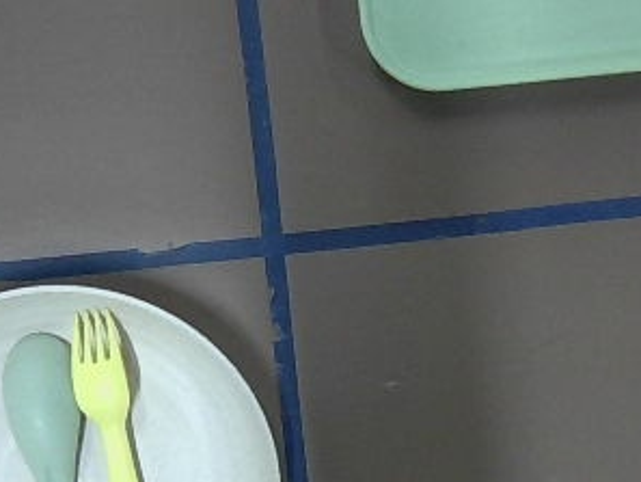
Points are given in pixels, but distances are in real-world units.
* **the point at (197, 297) distance from the point at (629, 132):** 21.8 centimeters
* **the point at (454, 210) depth:** 48.0 centimeters
* **the point at (421, 11) z-depth:** 47.1 centimeters
* **the point at (111, 349) distance from lens:** 46.3 centimeters
* **measured depth of the point at (197, 297):** 47.9 centimeters
* **depth reading for the point at (629, 132):** 48.2 centimeters
